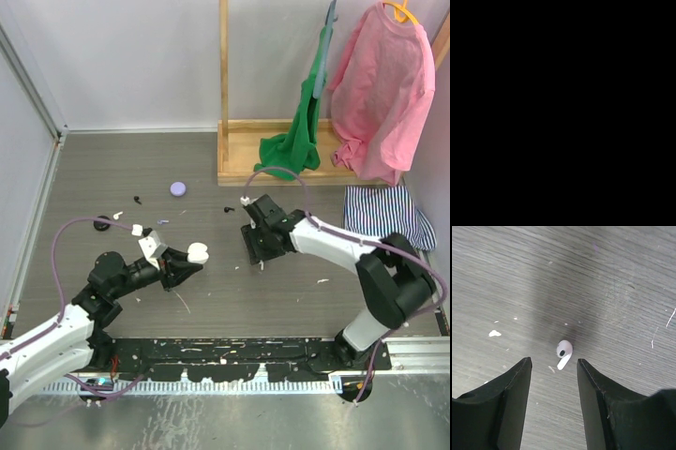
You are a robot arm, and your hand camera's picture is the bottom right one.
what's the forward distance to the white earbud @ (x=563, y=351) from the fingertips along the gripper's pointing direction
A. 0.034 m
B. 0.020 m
B.

